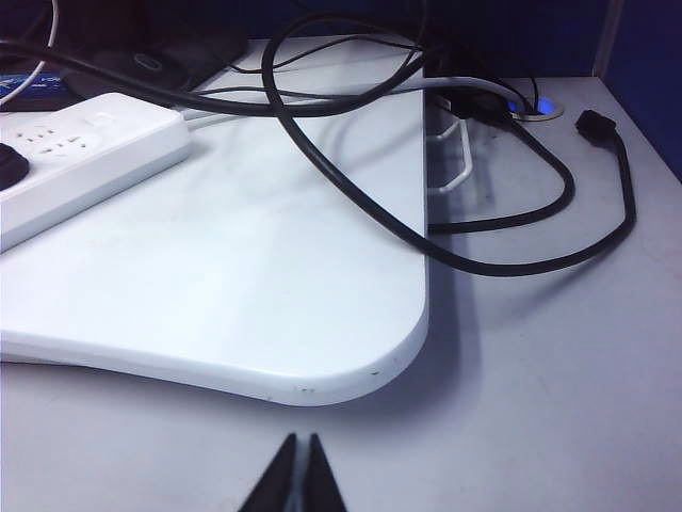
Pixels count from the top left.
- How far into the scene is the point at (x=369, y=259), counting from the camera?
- 0.228 m
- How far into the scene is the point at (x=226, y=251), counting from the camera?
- 0.240 m
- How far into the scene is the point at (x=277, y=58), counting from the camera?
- 0.494 m
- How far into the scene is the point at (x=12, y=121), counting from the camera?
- 0.409 m
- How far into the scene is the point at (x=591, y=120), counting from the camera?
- 0.426 m
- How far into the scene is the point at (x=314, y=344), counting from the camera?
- 0.190 m
